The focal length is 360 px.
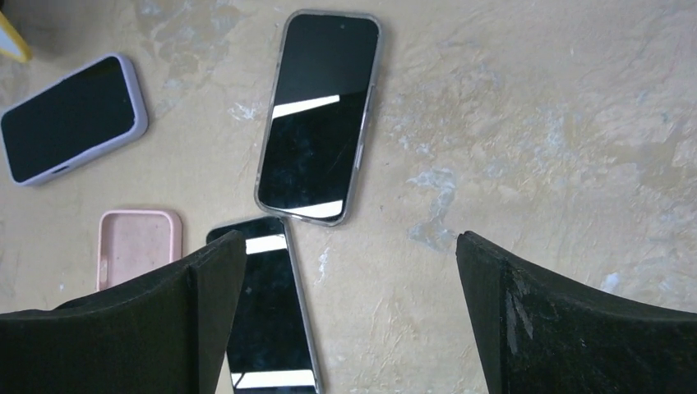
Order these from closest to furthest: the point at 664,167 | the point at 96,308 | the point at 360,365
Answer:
the point at 96,308, the point at 664,167, the point at 360,365

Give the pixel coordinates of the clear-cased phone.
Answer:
(320,115)

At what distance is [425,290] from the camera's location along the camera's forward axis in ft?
0.81

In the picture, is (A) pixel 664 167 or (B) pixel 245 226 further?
(B) pixel 245 226

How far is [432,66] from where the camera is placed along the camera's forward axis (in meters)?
0.25

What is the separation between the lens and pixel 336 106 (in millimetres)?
252

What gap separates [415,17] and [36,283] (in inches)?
16.14

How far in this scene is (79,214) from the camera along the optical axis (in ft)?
1.05

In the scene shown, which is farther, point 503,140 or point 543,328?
point 503,140

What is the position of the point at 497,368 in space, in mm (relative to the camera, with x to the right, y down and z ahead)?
(43, 51, 108)

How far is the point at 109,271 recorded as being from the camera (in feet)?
1.02

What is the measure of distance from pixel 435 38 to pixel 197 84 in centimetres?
19.1

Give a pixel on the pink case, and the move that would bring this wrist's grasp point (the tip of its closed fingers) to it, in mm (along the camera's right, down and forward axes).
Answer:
(135, 241), offset (-188, 18, 156)

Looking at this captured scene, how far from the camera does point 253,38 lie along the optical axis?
0.28m

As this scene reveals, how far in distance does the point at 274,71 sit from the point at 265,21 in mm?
40

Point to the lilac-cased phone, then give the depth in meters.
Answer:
[72,116], 0.308 meters

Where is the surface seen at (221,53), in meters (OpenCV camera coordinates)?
(-0.108, -0.120, 0.286)

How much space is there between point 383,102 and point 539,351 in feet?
0.67

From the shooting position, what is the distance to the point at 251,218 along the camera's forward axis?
0.28 m

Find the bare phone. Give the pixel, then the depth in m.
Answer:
[267, 320], 0.270 m

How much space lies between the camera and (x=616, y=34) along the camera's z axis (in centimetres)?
21.9
